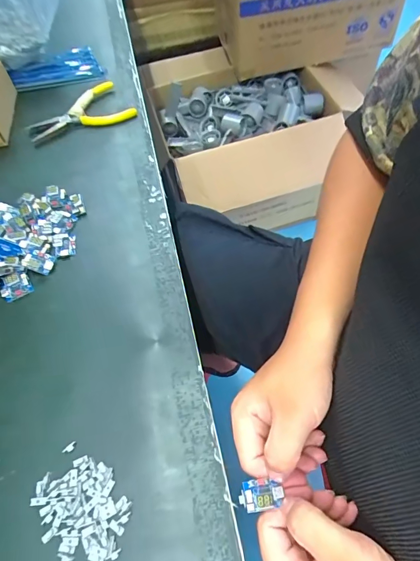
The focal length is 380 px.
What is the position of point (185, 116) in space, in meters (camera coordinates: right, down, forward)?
(-0.078, -0.518, 1.203)

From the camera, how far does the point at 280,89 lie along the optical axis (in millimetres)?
1191

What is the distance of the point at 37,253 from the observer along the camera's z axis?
419 mm

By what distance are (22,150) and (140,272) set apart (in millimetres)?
281

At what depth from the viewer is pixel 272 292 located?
0.486 metres

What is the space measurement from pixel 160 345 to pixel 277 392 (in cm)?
12.0

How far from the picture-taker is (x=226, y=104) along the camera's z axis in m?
1.223

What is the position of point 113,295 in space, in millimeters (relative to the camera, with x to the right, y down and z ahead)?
(-102, 15, 400)

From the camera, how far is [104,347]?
36.5cm

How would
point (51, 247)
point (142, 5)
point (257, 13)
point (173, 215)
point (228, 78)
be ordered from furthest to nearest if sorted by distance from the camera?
point (142, 5) → point (228, 78) → point (257, 13) → point (173, 215) → point (51, 247)

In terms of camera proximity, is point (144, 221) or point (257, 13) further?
point (257, 13)

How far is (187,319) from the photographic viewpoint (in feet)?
1.219

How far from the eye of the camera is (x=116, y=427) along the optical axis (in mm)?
322

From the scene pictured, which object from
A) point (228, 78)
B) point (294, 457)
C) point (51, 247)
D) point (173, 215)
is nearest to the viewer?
point (294, 457)

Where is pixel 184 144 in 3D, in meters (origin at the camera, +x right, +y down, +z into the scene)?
(-0.075, -0.405, 1.135)

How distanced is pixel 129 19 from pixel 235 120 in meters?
0.913

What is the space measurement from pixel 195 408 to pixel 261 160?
0.862 meters

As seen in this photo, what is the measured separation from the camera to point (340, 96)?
1.288 m

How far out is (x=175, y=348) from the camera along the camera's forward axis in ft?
1.176

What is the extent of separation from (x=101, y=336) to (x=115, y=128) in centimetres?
33.1

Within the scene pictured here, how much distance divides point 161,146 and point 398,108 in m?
0.884

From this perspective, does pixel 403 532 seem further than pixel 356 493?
No

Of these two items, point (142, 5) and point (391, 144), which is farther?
point (142, 5)
